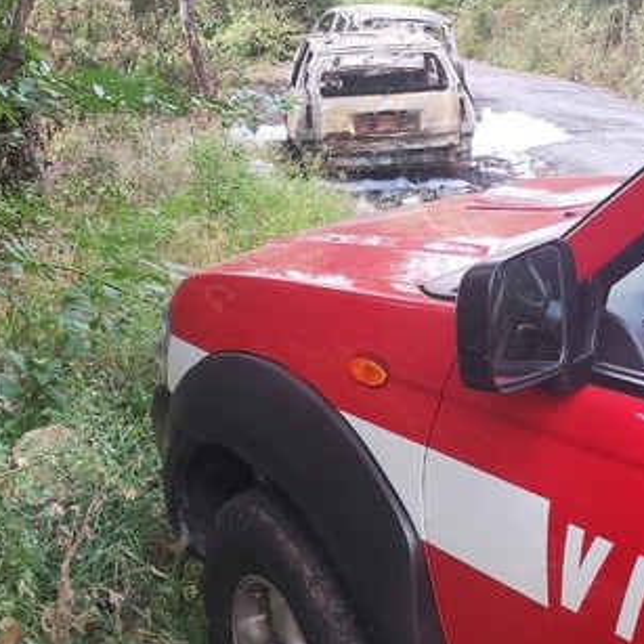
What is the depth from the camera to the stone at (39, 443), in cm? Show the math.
Opposite edges: (11, 454), (74, 433)
Physical size across the view ≈ 24.4 cm
Size in pixels = √((74 − 11)² + (454 − 433)²) = 66 px
Focal length ≈ 960 px
Distance from the camera = focal length × physical size ÷ size in pixels = 960 × 24.4 ÷ 66 = 354.9 cm
